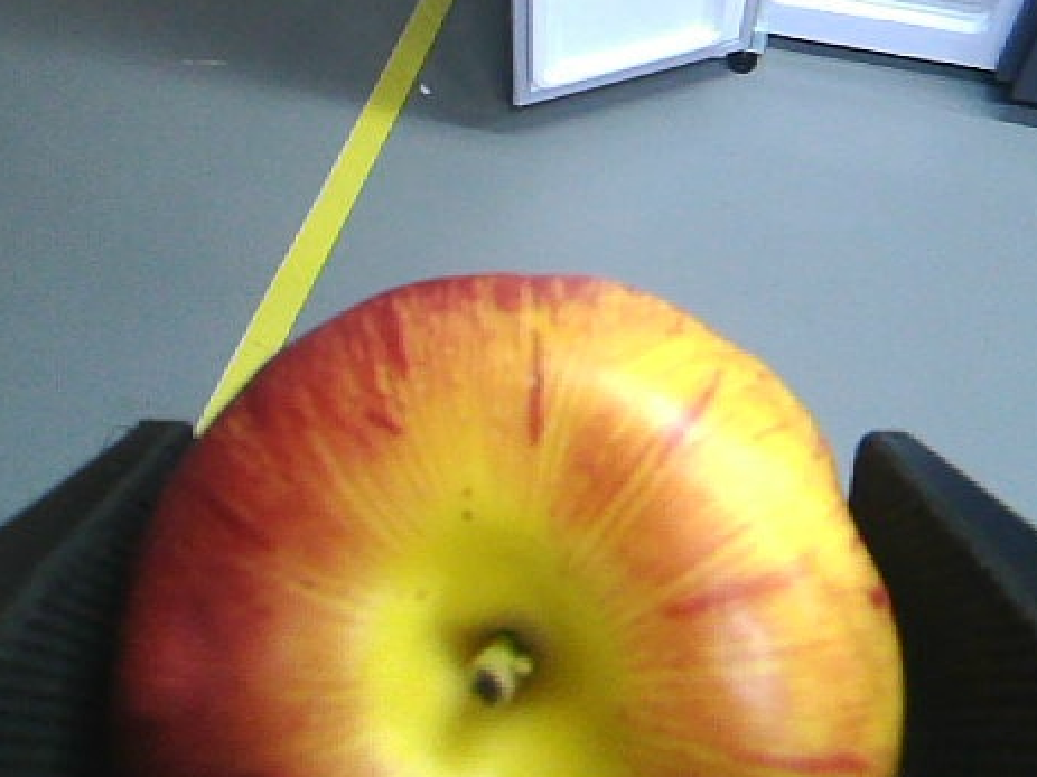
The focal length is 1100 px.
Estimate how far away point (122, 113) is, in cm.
169.3
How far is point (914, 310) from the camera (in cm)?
143.6
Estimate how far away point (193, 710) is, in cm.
8.9
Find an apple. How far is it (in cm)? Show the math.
Pixel: (511, 560)
Edge pixels: (148, 539), (858, 539)
Size in pixels = 858 - 148 = 710 px
Physical size ≈ 6.2 cm
Depth = focal length * physical size / size in pixels = 1100 * 6.2 / 710 = 9.6 cm
